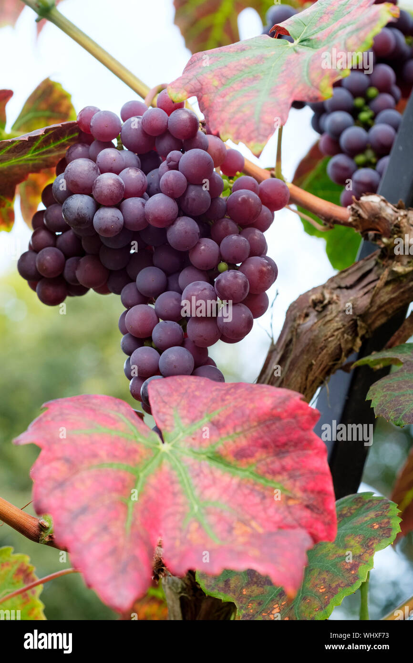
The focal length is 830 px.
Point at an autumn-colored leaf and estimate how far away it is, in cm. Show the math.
Position in the image: (183, 482)
Edge pixels: (34, 485), (329, 482)
Apparent size = √((329 - 34)² + (485 - 482)²) = 295 px
Physical size ≈ 12.2 cm
Depth = focal length · physical size / apparent size = 830 · 12.2 / 295 = 34.3 cm
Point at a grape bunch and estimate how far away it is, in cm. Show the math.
Position in the image: (158, 236)
Edge pixels: (91, 106), (219, 379)
Apparent size = √((219 - 91)² + (379 - 106)²) = 302 px
Physical size ≈ 15.6 cm
Depth = focal length · physical size / apparent size = 830 · 15.6 / 302 = 42.9 cm
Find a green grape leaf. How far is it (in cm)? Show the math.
Position in the image: (320, 570)
Edge pixels: (239, 612), (397, 520)
Apparent size = √((397 - 239)² + (612 - 520)²) = 183 px
Physical size ≈ 9.4 cm
Depth = focal length · physical size / apparent size = 830 · 9.4 / 183 = 42.6 cm
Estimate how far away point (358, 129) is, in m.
0.633
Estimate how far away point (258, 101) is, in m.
0.398
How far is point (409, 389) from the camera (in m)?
0.466
